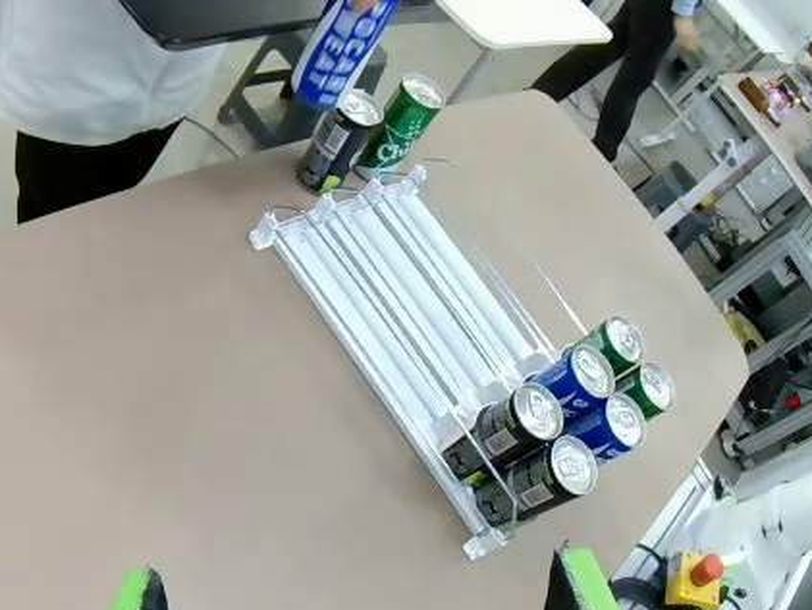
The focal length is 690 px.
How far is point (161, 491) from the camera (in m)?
0.543
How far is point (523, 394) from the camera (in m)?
0.567
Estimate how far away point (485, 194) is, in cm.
86.7
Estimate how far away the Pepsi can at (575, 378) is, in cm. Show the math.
Actual size: about 5.5 cm
Opposite edges: (559, 357), (597, 406)
Size in pixels = sqrt((597 - 559)^2 + (406 - 357)^2) = 62 px
Depth = focal length * actual size / size in pixels = 690 * 5.5 / 62 = 61.2 cm
